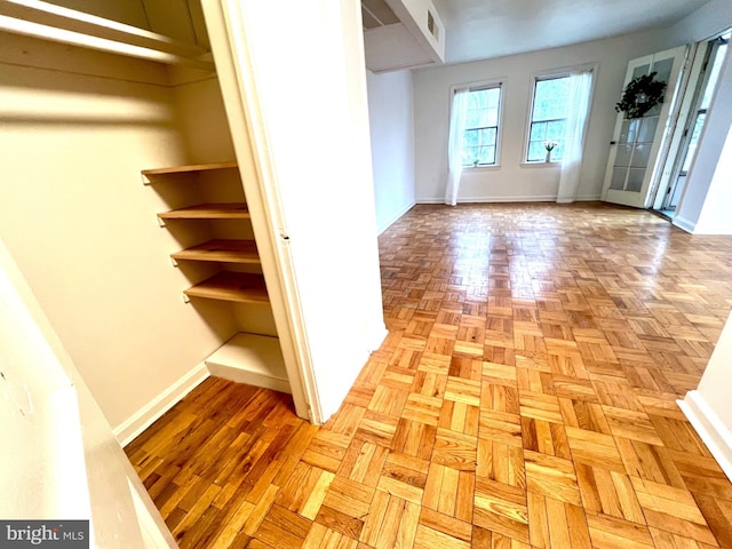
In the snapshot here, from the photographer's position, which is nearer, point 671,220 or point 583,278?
point 583,278

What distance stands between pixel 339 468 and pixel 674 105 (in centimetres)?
572

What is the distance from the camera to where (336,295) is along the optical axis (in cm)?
136

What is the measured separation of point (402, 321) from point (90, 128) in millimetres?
1842

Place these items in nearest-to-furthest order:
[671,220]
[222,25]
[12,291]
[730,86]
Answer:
[12,291], [222,25], [730,86], [671,220]

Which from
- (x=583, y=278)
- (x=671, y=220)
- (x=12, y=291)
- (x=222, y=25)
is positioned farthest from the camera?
(x=671, y=220)

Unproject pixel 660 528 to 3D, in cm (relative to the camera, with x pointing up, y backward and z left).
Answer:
(-76, -90, -88)

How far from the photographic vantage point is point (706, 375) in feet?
3.90

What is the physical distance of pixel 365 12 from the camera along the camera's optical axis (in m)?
2.35

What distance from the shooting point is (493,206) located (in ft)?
18.0

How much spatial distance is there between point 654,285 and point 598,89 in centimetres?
402

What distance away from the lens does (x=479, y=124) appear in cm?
546

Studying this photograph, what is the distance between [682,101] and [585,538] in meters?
5.40

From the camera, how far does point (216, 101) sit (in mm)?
1400

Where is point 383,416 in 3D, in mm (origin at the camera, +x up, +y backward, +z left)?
(-642, -1357, -80)

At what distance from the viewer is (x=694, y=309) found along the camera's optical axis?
196 cm

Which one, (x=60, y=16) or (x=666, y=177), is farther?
(x=666, y=177)

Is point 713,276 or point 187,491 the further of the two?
point 713,276

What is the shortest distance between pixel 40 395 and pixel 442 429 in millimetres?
1267

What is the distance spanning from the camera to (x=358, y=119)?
1439mm

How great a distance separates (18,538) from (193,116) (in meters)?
1.70

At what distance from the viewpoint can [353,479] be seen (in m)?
1.10

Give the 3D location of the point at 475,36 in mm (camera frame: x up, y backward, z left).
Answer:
(3060, -3863, -1402)
